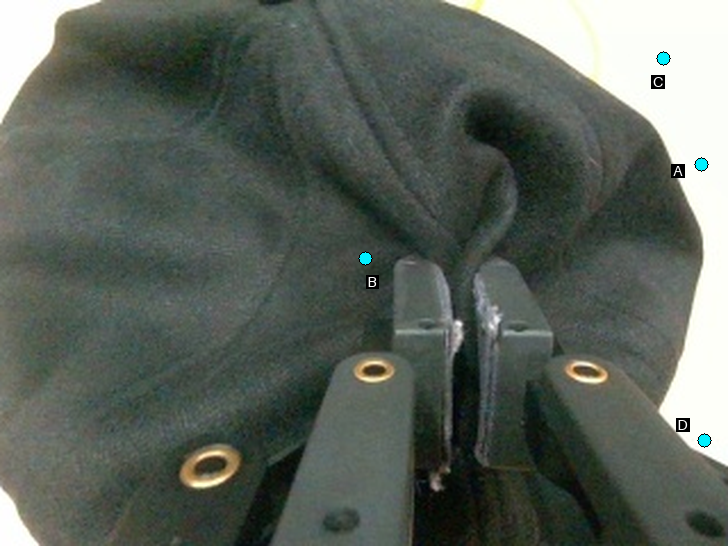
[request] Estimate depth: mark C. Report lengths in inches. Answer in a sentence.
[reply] Mark C sits about 11.6 inches away.
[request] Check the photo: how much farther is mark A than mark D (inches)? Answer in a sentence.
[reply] It's 2.5 inches farther away.
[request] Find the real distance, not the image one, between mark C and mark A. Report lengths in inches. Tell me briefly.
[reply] 3.2 inches
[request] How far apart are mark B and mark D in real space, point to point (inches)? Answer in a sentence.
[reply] That's roughly 6.8 inches.
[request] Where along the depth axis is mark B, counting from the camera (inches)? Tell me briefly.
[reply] Estimated at 5.8 inches.
